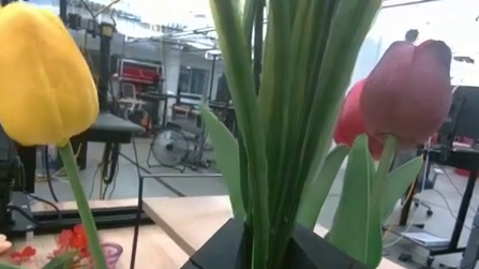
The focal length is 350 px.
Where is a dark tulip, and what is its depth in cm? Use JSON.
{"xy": [405, 100], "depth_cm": 13.7}
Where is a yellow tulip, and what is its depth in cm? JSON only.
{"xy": [36, 78], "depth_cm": 10.7}
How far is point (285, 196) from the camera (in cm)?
9.0
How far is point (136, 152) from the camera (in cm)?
471.6
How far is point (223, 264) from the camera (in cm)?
7.3
